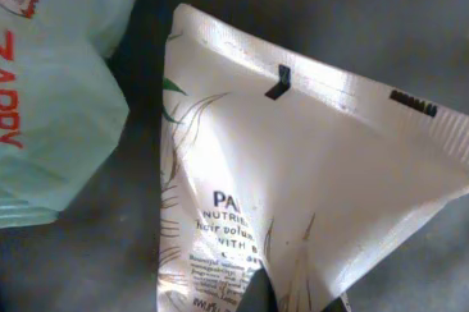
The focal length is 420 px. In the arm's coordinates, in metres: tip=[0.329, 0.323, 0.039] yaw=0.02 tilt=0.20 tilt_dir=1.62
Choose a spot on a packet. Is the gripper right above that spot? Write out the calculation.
Packet: at (315, 161)
Spot straight below the gripper: (293, 226)
Gap right in the image ≈ 0.006 m
Gap up in the image ≈ 0.028 m
Image right, in the arm's axes = (cos(yaw), sin(yaw)) = (cos(0.02), sin(0.02)) = (1.000, 0.020)
Image up, in the arm's axes = (-sin(yaw), cos(yaw)) = (-0.020, 1.000)
Move = gap right × image right + gap up × image up = 0.006 × (1.000, 0.020) + 0.028 × (-0.020, 1.000) = (0.005, 0.028) m
Target = tip + move = (0.329, 0.323) + (0.005, 0.028) = (0.334, 0.351) m
Distance to move = √(0.005² + 0.028²) = 0.028 m
Lined up (within 0.02 m)? 0.028 ≥ 0.02, so no
